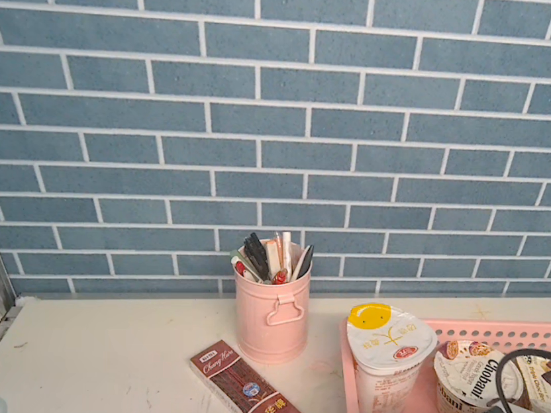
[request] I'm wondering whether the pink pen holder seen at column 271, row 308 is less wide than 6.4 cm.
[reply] nope
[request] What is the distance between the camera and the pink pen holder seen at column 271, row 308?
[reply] I'd estimate 51.2 cm.
